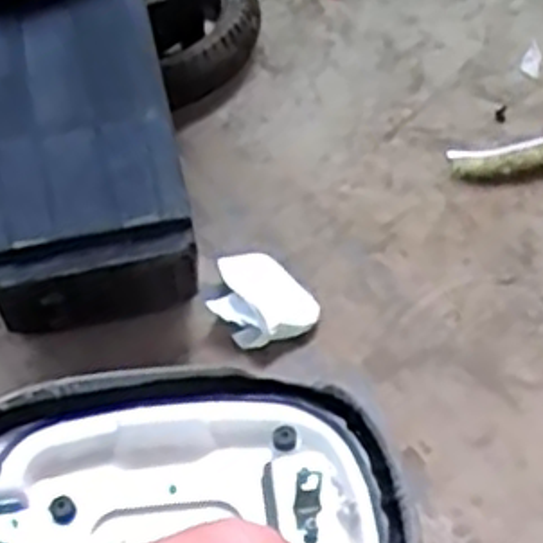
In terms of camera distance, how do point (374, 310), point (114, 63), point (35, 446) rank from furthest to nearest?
point (374, 310), point (114, 63), point (35, 446)

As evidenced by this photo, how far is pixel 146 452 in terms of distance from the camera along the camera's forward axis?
0.809 metres

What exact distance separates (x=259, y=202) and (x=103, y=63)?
0.841 ft

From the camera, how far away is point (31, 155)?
33.77 inches

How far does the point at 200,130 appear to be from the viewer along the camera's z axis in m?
1.150

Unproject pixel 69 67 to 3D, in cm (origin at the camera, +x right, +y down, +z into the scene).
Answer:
(-17.3, -17.4, 87.6)

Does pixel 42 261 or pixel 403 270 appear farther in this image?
pixel 403 270

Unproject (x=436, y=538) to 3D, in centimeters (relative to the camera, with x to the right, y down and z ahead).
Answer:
(13.3, 21.6, 82.1)

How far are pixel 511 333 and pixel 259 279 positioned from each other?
0.243 meters

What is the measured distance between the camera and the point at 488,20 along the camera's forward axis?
4.238 feet

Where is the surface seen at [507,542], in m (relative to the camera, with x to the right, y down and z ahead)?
(0.190, 0.217, 0.816)

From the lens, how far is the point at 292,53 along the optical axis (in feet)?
4.068

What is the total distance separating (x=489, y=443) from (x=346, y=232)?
0.913 ft

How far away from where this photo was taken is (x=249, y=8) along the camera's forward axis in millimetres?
1213

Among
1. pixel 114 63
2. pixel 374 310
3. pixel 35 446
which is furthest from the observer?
pixel 374 310

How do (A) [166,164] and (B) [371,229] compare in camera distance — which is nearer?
(A) [166,164]

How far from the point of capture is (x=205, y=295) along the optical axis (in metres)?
0.991

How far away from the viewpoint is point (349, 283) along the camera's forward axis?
3.312ft

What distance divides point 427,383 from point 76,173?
363 mm

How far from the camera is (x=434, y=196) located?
1084 mm

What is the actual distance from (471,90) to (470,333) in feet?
1.203

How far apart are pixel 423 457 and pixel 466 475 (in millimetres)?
39
